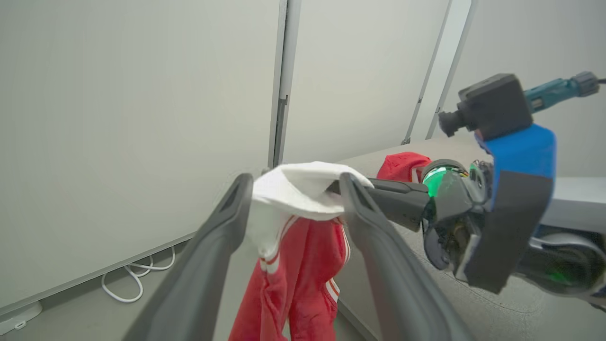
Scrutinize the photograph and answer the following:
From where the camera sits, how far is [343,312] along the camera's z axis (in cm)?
55.6

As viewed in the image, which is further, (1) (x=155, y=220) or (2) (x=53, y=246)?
(1) (x=155, y=220)

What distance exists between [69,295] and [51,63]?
23.19 inches

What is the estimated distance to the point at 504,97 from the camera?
0.391 feet

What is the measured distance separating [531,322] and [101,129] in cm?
83.8

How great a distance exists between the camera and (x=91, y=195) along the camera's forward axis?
1.656 ft

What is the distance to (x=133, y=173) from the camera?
550 mm

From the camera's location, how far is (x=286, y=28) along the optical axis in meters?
0.691

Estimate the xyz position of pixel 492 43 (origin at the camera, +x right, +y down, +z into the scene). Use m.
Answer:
(0.935, -0.597, 1.108)

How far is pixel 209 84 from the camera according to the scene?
0.595 meters

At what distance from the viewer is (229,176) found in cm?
75.0

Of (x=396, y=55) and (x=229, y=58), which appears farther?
(x=396, y=55)

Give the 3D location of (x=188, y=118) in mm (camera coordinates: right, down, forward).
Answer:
(-296, -117, 593)

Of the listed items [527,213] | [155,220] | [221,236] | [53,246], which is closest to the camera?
[221,236]

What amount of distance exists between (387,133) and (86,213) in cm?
131.8

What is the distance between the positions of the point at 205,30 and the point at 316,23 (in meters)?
0.361

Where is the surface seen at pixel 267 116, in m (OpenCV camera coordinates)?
(-0.120, -0.157, 0.767)

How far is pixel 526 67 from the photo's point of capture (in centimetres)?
102.9

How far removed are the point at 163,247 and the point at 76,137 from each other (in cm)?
38.8

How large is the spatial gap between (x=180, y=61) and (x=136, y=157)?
25.2 centimetres

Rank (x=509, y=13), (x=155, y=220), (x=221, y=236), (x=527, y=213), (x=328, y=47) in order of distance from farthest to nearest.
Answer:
(x=509, y=13) > (x=328, y=47) > (x=155, y=220) > (x=527, y=213) > (x=221, y=236)

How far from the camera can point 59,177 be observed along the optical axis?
1.483 feet

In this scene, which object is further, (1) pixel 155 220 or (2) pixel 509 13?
(2) pixel 509 13
